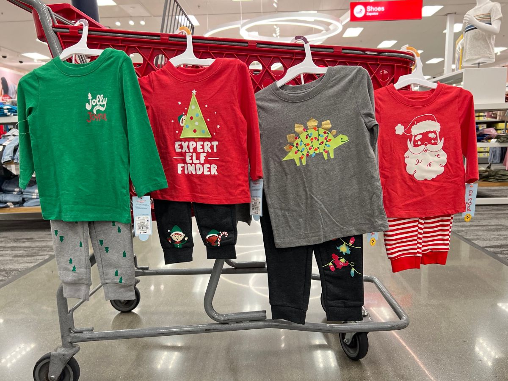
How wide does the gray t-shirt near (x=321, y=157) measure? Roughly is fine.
251 millimeters.

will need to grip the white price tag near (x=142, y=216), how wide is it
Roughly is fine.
36 millimeters.

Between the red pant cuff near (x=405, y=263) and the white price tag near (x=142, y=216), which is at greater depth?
The red pant cuff.

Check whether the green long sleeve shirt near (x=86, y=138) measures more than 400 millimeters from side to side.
No.

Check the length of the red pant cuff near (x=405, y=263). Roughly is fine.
75 millimeters.

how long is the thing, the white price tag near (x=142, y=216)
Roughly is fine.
91 millimeters.

